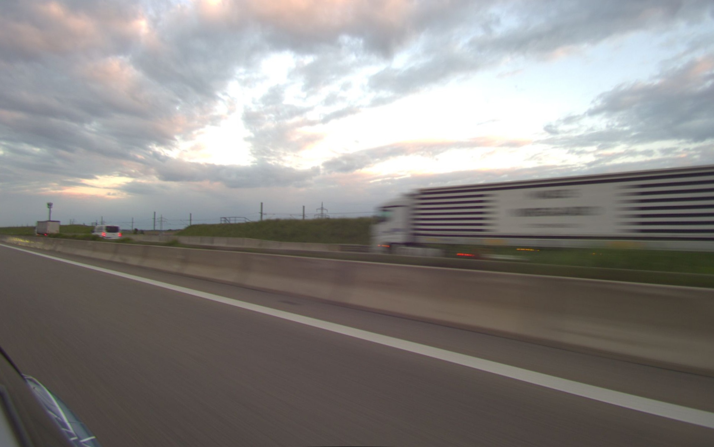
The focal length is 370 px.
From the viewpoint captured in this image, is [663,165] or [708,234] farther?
[663,165]

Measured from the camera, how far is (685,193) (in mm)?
12881

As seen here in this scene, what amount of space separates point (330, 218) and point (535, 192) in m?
33.4

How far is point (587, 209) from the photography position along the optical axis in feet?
48.6

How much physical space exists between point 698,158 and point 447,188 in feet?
30.6

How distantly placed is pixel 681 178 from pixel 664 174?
0.47 metres

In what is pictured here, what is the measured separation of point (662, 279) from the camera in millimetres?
4824

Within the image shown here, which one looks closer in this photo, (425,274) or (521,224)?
(425,274)

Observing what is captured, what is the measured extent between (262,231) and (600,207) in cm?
4087

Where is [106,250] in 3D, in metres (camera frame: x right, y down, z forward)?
(-11.49, 1.28, 17.42)

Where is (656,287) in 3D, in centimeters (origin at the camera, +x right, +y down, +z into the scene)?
(331, 68, 402)

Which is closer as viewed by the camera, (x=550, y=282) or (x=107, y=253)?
(x=550, y=282)

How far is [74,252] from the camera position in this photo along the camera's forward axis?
21133 millimetres

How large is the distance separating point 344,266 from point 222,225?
59650 mm

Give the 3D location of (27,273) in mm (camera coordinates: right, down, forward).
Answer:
(-11394, 1749, 13053)

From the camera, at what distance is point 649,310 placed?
4.04 m

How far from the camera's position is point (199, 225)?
65025mm

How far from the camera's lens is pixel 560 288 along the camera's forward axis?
182 inches

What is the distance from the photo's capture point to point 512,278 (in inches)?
197

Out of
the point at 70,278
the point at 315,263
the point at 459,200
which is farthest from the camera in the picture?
the point at 459,200

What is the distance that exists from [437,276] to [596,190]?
1229cm

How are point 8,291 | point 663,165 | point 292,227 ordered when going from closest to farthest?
point 8,291, point 663,165, point 292,227

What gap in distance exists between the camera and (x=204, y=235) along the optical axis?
190ft
